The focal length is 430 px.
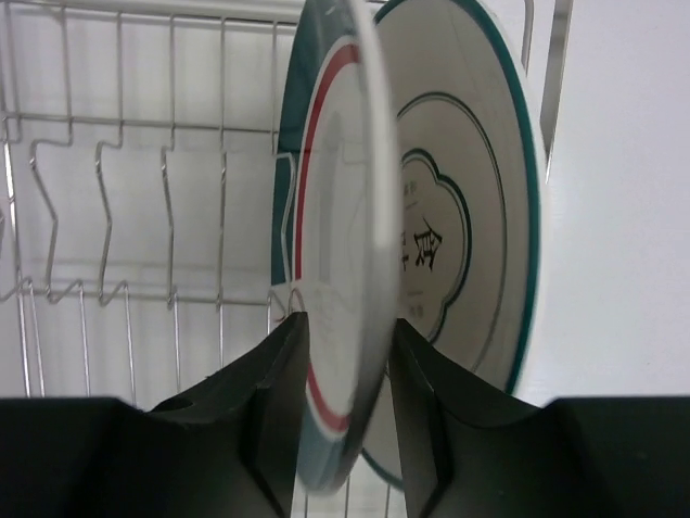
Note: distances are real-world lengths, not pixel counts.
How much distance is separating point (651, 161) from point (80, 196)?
39.4 centimetres

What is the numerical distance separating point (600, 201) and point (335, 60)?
0.232 m

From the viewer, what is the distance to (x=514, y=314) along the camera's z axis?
4.80 inches

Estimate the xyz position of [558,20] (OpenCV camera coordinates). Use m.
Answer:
(0.140, -0.157, 0.277)

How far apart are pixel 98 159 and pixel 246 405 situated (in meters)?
0.271

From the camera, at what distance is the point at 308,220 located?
0.198 metres

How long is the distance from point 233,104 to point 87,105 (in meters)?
0.094

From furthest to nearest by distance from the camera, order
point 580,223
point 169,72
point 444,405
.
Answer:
point 580,223, point 169,72, point 444,405

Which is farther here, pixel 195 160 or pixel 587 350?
pixel 587 350

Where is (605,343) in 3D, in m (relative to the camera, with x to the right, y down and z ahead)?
(0.198, 0.064, 0.316)

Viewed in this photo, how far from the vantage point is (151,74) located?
0.898ft

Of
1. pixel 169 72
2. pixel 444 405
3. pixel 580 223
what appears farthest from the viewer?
pixel 580 223

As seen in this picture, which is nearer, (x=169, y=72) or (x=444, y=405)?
(x=444, y=405)

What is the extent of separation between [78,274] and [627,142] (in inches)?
15.46

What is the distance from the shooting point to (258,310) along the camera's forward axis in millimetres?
305

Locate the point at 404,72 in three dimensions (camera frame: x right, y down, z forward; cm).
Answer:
(2.5, -7.7, 17.7)

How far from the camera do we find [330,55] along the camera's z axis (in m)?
0.169

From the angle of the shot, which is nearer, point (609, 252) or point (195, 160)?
point (195, 160)

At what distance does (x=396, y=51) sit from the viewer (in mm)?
179

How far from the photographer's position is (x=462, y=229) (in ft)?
0.500

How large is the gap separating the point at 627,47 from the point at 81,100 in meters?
0.361

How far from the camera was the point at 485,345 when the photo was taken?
0.448 feet

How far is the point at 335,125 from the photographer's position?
0.166 metres
